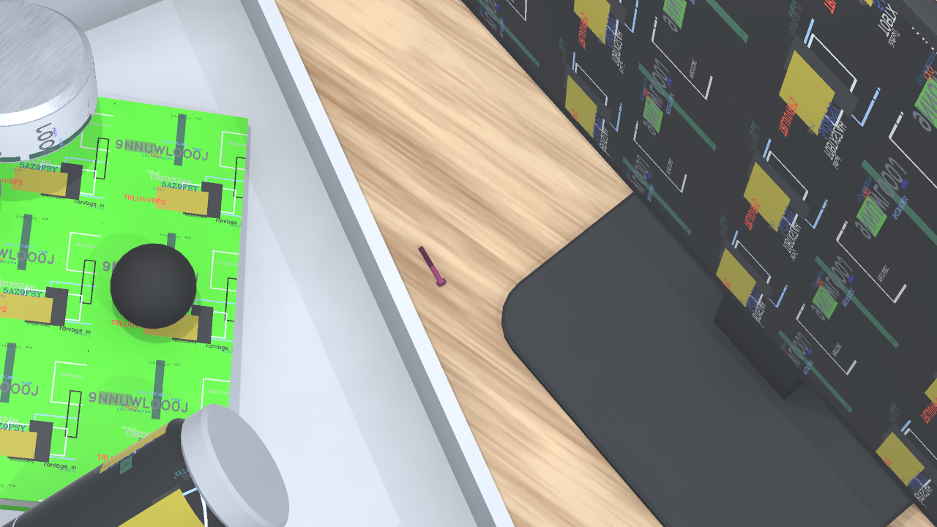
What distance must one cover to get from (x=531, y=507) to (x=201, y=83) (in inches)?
11.74

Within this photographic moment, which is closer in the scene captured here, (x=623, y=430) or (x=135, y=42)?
(x=623, y=430)

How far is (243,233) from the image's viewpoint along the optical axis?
42.99 inches

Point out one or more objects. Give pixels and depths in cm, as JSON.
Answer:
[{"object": "ball", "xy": [153, 285], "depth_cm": 99.1}]

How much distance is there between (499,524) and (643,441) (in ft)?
0.483

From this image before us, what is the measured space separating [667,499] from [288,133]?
0.942ft

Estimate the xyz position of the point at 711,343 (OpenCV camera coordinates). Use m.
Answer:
(0.128, 0.042, 1.063)

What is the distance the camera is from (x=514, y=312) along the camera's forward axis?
1069 mm

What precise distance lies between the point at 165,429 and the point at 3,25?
23.6 cm

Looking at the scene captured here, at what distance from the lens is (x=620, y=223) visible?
1.084 meters

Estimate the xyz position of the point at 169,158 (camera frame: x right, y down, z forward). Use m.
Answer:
(-0.159, -0.056, 1.073)

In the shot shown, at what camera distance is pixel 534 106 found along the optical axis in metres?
1.116

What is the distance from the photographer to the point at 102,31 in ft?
3.705

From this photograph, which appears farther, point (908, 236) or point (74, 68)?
point (74, 68)

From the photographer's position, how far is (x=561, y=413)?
1062 millimetres

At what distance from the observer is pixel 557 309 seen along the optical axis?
3.509 feet

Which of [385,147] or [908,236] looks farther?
[385,147]

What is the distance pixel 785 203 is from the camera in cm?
82.8
